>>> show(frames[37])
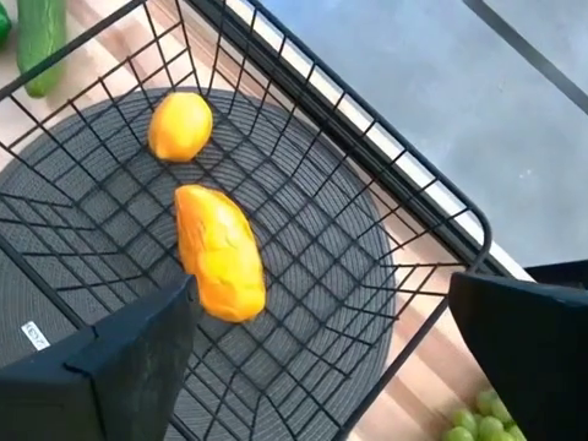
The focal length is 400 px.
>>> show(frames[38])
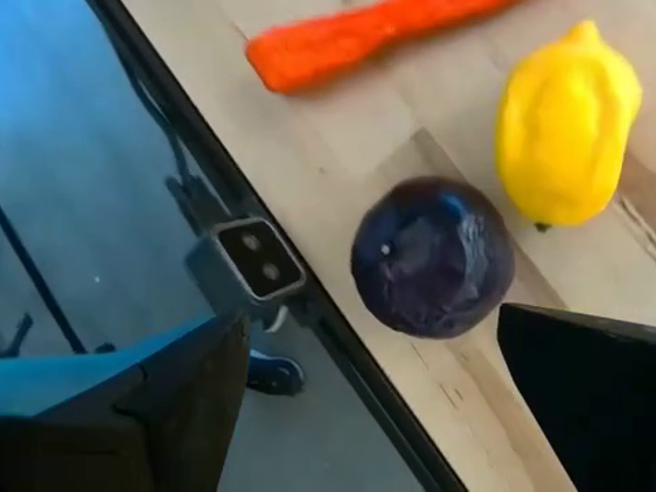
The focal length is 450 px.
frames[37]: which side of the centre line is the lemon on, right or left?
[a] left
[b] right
a
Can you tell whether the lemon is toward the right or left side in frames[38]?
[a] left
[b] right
b
